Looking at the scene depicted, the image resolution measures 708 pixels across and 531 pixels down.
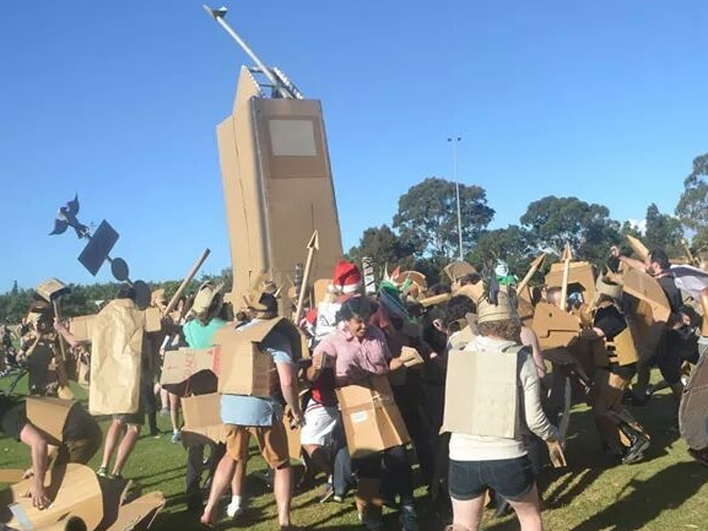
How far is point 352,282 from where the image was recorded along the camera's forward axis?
6.14 metres

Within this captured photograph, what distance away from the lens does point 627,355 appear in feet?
23.1

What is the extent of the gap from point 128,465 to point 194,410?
11.8 ft

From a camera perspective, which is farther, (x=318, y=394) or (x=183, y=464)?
(x=183, y=464)

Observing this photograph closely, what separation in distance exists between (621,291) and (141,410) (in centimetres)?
494

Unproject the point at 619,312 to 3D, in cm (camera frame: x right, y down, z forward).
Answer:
(261, 46, 732)

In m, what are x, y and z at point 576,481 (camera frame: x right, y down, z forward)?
(2.02, 1.96, 6.73)

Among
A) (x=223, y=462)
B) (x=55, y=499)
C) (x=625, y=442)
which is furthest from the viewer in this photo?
(x=625, y=442)

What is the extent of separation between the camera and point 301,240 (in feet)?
56.5

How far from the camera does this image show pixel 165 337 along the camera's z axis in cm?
946

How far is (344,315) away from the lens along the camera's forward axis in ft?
18.4

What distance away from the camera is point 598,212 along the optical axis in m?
71.7

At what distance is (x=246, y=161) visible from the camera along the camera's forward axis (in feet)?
57.2

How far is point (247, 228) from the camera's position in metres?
17.5

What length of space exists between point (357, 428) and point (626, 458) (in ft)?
9.70

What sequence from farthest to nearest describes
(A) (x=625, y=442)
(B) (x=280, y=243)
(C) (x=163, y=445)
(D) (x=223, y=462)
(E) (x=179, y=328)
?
(B) (x=280, y=243), (C) (x=163, y=445), (E) (x=179, y=328), (A) (x=625, y=442), (D) (x=223, y=462)

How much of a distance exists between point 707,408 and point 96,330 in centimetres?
550

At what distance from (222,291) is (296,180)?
10.3 metres

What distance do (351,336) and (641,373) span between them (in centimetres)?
475

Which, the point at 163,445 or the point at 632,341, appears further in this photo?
the point at 163,445

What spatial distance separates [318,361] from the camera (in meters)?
5.66

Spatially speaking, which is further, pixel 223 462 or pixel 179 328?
pixel 179 328

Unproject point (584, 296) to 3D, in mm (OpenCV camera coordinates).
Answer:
(2798, 372, 9014)
